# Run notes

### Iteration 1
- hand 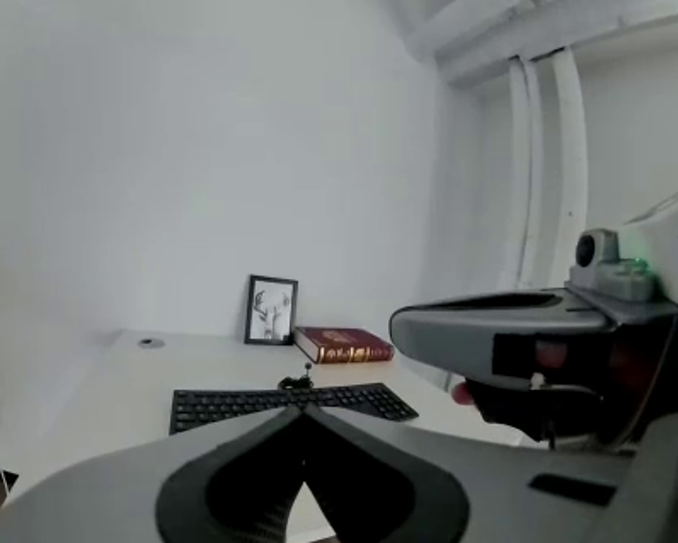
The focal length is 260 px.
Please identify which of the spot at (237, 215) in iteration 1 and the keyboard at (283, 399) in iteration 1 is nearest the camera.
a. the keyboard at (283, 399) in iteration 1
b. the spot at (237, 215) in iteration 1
a. the keyboard at (283, 399) in iteration 1
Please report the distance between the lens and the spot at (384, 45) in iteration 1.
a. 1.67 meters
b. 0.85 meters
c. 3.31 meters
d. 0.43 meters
b. 0.85 meters

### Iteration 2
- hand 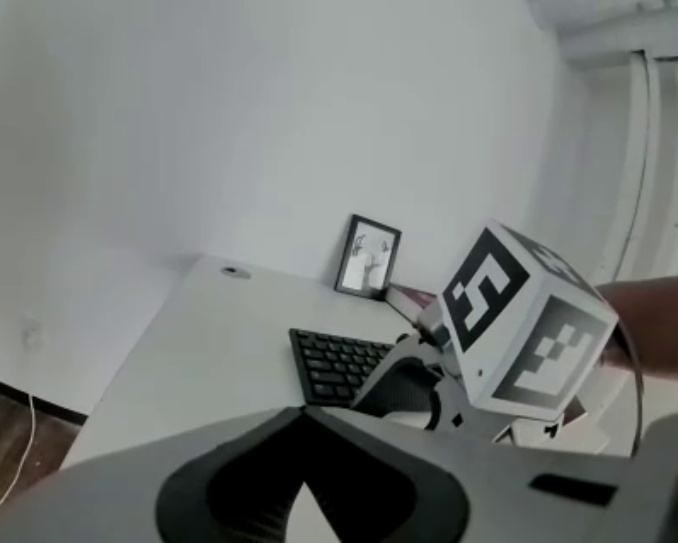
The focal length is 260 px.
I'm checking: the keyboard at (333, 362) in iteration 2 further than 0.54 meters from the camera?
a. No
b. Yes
a. No
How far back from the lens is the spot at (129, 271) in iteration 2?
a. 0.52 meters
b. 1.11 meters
a. 0.52 meters
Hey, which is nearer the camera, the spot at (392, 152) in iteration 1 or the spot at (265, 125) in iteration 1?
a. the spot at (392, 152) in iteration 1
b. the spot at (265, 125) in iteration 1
b. the spot at (265, 125) in iteration 1
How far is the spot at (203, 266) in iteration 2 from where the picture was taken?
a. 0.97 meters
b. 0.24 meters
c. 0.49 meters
c. 0.49 meters
